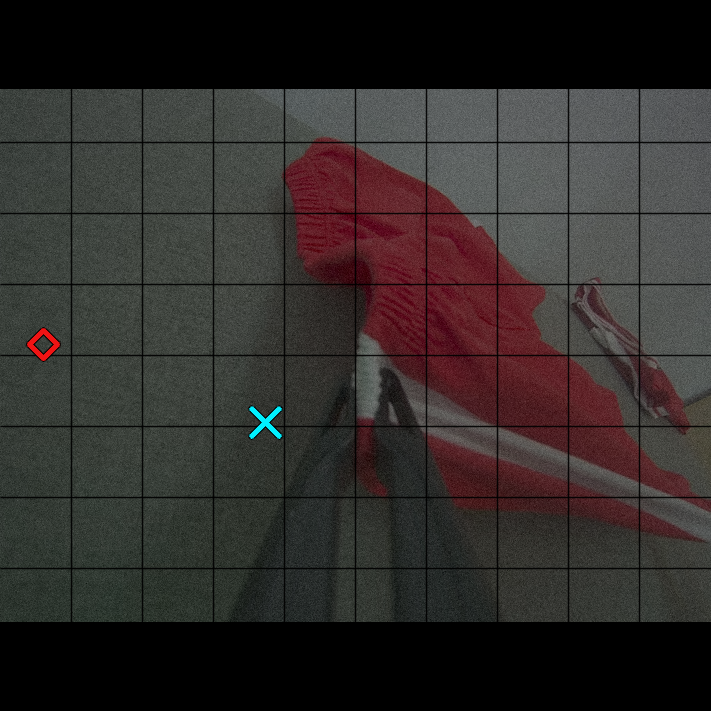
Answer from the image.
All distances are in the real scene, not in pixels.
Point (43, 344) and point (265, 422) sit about 7.3 centimetres from each other.
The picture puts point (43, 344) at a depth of 10.6 centimetres.
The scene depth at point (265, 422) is 13.3 centimetres.
